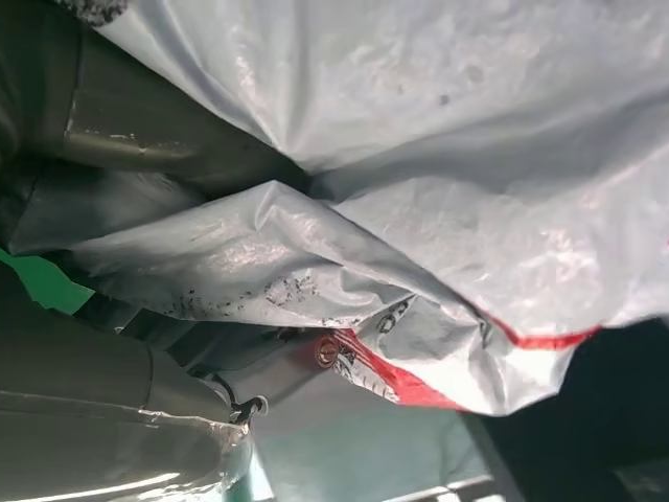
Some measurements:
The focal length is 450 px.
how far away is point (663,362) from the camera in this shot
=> roughly 9.9 inches
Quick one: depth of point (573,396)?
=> roughly 9.7 inches
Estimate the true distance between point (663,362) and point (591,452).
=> roughly 2.7 inches
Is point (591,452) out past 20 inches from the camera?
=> no
